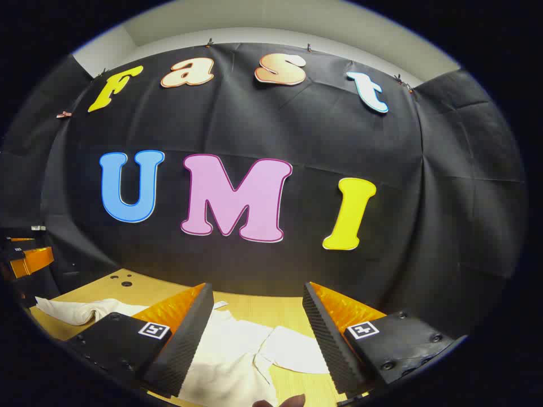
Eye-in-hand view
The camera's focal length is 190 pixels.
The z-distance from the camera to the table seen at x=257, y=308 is 58.5 centimeters.
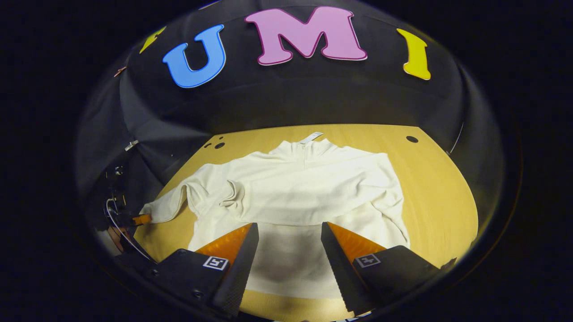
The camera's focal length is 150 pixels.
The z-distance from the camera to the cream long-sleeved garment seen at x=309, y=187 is 33.1 centimeters.
